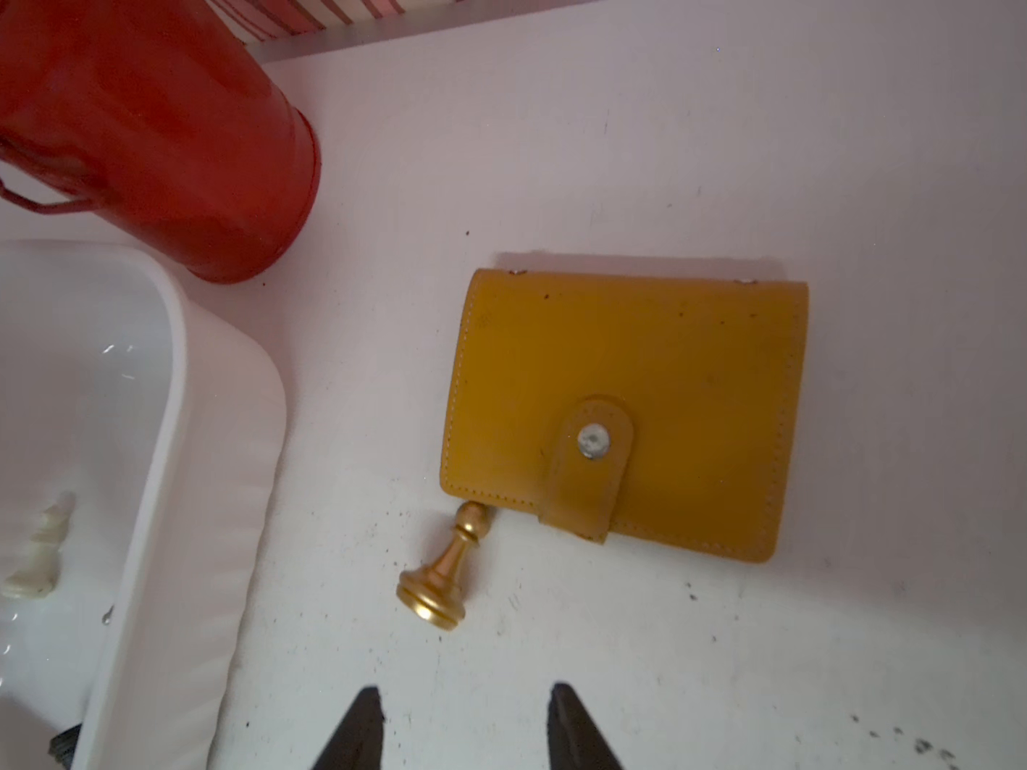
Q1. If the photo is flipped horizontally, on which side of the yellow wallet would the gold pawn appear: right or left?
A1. Right

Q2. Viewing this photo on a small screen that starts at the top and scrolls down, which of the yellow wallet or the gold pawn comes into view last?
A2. The gold pawn

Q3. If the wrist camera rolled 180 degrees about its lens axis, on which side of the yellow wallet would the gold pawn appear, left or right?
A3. Right

